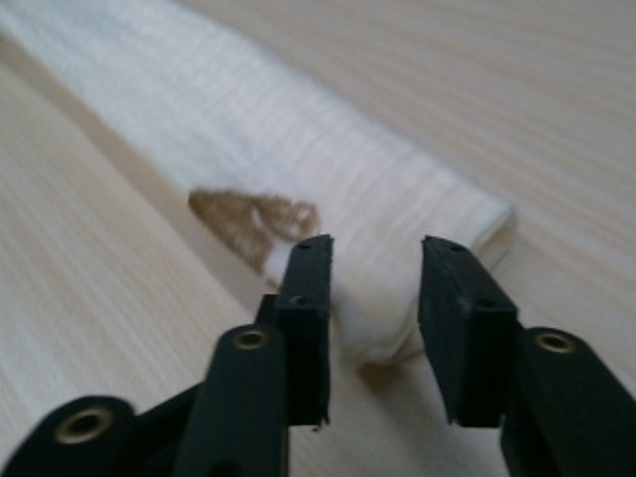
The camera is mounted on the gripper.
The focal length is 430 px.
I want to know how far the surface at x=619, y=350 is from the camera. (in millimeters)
The depth is 119 mm.
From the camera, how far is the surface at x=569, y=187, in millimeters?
I'd say 152 mm.
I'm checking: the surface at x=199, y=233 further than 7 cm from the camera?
yes
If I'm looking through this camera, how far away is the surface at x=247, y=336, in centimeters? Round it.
That's 7 cm.
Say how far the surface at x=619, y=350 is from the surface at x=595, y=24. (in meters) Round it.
0.17 m
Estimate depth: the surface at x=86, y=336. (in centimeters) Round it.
Approximately 13 cm.
